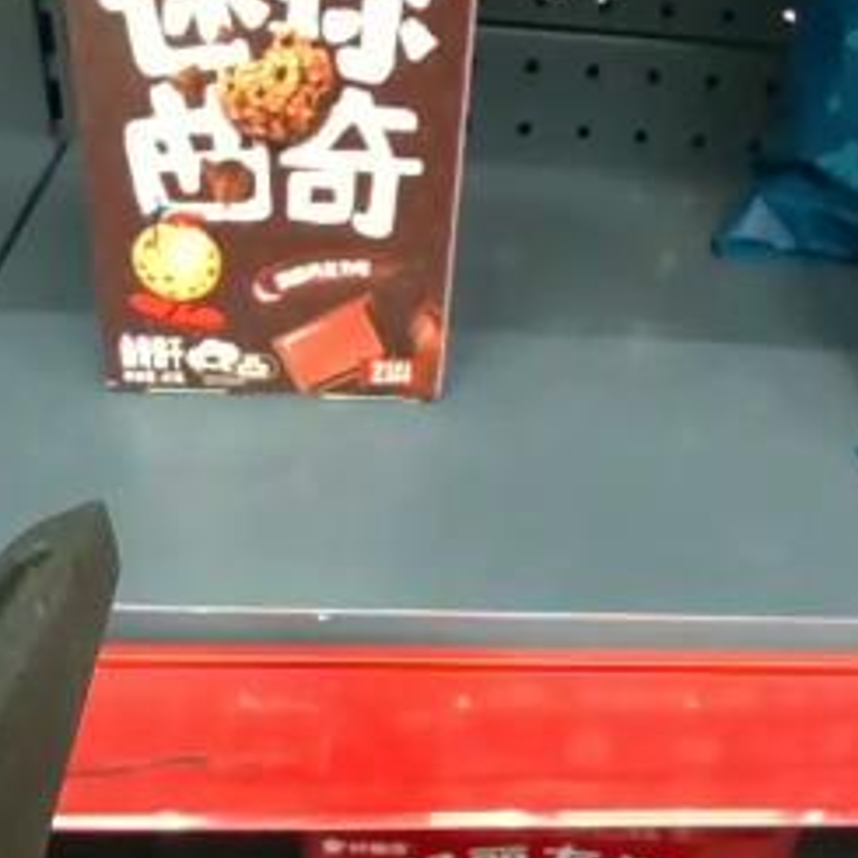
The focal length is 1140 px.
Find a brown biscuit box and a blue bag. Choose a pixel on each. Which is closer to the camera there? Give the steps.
Brown biscuit box: at (271, 61), depth ≈ 25.8 cm
Blue bag: at (824, 208), depth ≈ 42.2 cm
Depths: 25.8 < 42.2
Closer to the camera: brown biscuit box
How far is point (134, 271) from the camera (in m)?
0.29
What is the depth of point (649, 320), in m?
0.38
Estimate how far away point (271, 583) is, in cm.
25.4
